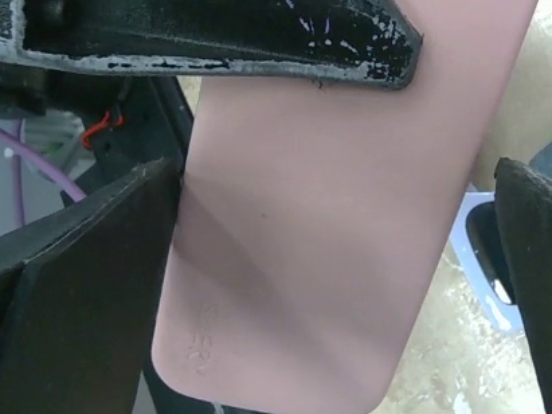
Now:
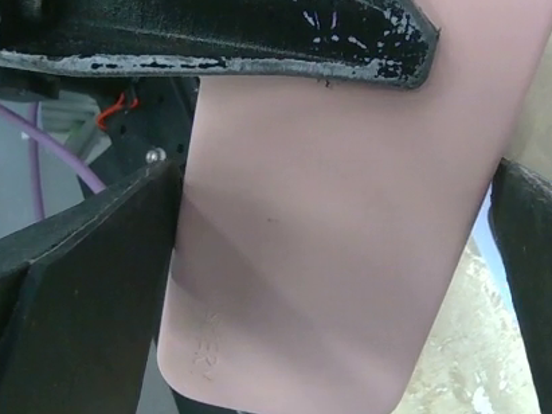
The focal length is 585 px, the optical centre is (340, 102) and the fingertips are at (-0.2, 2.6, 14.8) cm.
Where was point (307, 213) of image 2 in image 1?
[300, 210]
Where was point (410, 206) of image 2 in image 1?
[394, 202]
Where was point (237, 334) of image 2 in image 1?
[231, 328]
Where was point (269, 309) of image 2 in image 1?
[264, 303]
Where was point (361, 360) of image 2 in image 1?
[353, 355]
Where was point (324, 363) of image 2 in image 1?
[315, 356]
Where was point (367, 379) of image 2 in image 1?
[357, 374]
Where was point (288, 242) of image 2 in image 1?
[281, 237]
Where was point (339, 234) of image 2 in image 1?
[329, 230]
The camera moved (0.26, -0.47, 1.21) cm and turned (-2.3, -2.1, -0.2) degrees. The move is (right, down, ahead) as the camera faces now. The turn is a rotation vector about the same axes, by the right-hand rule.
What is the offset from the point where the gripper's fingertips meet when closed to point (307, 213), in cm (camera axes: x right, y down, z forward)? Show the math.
Same point in image 1: (300, 210)
Lens distortion: small
Corrected for the turn = (300, 210) rotated by (2.3, 2.1, 0.2) degrees = (321, 186)
Disparity in y = 186 - 213 = -27 px
Pixels from centre = 186 - 102 = 84 px
Depth = (focal length × move down - pixels from centre × move ahead) / disparity = (585 × (-0.47) - 84 × 1.21) / (-27) = (-274.95 - 101.64) / (-27) = -376.59 / (-27) = 13.9 cm
Right of the camera = (x - centre x) × depth / focal length = (307 - 340) × 13.9 / 585 = -0.8 cm
Down from the camera = (y - centre y) × depth / focal length = (213 - 102) × 13.9 / 585 = 2.6 cm
Offset = (right, down, depth) - fingertips = (-0.8, 2.6, 13.9) - (-0.2, 2.6, 14.8) = (-0.6, 0.0, -0.9) cm
Between the fingers? yes
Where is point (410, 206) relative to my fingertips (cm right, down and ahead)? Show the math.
Same point in image 1: (394, 202)
Lens distortion: small
Corrected for the turn = (394, 202) rotated by (2.3, 2.1, 0.2) degrees = (415, 179)
Disparity in y = 179 - 206 = -27 px
Pixels from centre = 179 - 102 = 77 px
Depth = (focal length × move down - pixels from centre × move ahead) / disparity = (585 × (-0.47) - 77 × 1.21) / (-27) = (-274.95 - 93.17) / (-27) = -368.12 / (-27) = 13.6 cm
Right of the camera = (x - centre x) × depth / focal length = (410 - 340) × 13.6 / 585 = 1.6 cm
Down from the camera = (y - centre y) × depth / focal length = (206 - 102) × 13.6 / 585 = 2.4 cm
Offset = (right, down, depth) - fingertips = (1.6, 2.4, 13.6) - (-0.2, 2.6, 14.8) = (1.8, -0.2, -1.2) cm
Between the fingers? maybe
